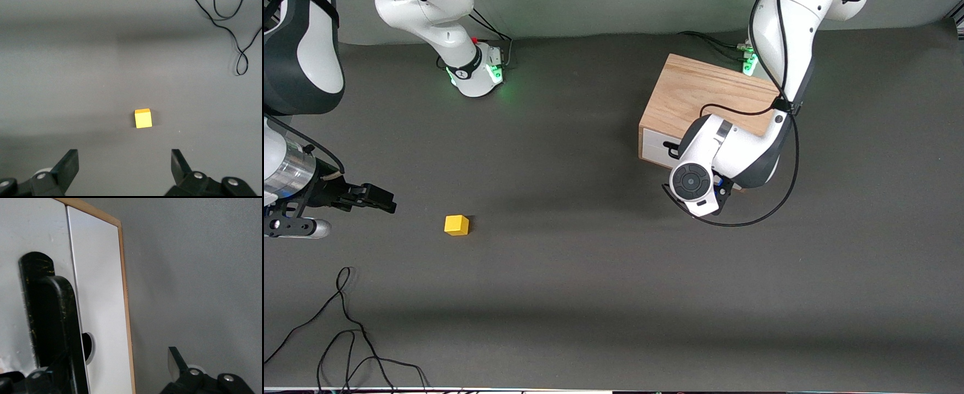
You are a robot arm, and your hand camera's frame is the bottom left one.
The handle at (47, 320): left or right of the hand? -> Left
